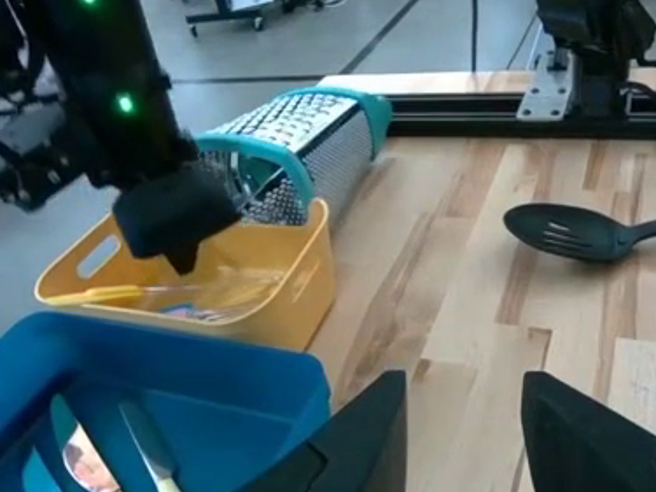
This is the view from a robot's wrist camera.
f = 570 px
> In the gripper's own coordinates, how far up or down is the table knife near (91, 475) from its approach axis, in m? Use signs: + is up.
-0.180
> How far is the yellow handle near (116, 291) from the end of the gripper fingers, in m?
0.449
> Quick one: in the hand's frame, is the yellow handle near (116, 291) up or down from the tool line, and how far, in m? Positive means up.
-0.103
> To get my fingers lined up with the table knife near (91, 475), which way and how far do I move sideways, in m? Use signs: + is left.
0.221
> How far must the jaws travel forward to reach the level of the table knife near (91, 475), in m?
0.208
